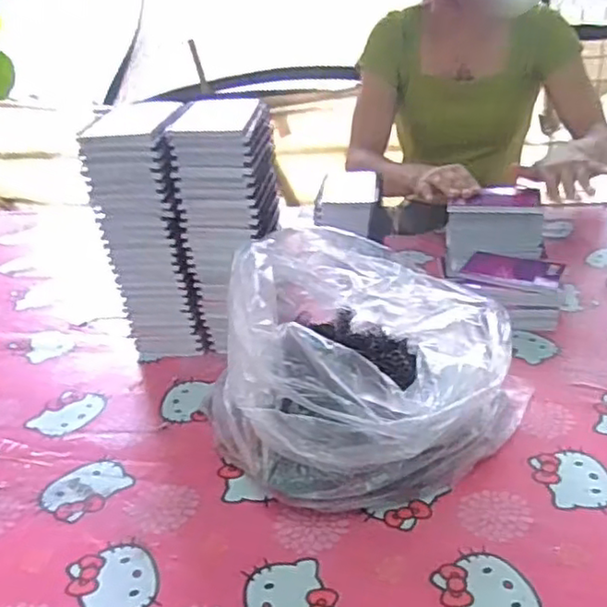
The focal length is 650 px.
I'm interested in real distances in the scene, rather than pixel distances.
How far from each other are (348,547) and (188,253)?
39.8 centimetres

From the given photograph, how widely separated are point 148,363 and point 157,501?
264 mm

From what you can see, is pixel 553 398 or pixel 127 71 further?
pixel 127 71

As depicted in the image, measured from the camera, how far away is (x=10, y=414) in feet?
2.576

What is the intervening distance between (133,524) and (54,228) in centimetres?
83.9

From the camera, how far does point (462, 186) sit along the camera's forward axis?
38.96 inches

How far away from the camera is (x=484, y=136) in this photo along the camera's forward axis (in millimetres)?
1324

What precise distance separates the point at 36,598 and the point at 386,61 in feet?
3.628

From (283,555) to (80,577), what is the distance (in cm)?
17.7

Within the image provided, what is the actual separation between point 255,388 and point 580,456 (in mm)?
337

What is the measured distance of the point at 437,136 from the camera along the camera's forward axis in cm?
133.6

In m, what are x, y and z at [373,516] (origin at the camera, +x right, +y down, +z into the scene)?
(0.066, 0.200, 0.595)

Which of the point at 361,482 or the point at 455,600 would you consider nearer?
the point at 455,600

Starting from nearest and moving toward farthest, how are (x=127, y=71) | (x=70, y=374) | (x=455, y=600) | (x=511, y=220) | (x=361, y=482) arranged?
(x=455, y=600)
(x=361, y=482)
(x=70, y=374)
(x=511, y=220)
(x=127, y=71)

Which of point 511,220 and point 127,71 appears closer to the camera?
point 511,220

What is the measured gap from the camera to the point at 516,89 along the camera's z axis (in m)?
1.280

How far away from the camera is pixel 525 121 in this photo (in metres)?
1.353

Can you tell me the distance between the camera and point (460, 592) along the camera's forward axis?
1.679ft

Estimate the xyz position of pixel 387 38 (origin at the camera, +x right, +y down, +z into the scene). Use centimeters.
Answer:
(16.6, -50.1, 130.1)

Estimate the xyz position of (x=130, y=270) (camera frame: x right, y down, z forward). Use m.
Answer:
(-0.201, -0.036, 0.799)

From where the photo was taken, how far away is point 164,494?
0.645m

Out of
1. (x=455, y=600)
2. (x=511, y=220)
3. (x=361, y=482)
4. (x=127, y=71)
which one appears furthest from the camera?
(x=127, y=71)

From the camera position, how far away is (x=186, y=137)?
2.454 ft
